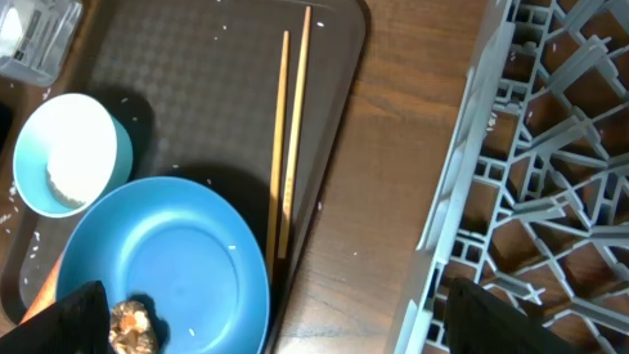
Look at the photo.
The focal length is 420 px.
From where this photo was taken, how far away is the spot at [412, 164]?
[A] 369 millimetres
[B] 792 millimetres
[A] 369 millimetres
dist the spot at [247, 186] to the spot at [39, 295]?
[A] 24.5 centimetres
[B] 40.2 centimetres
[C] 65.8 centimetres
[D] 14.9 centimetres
[A] 24.5 centimetres
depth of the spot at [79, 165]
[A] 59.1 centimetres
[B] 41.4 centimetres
[B] 41.4 centimetres
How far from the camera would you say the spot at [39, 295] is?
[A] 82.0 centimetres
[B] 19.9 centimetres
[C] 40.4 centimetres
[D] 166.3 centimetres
[C] 40.4 centimetres
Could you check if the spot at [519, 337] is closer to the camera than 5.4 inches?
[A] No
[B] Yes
[B] Yes
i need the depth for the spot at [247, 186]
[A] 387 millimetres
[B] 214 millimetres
[A] 387 millimetres
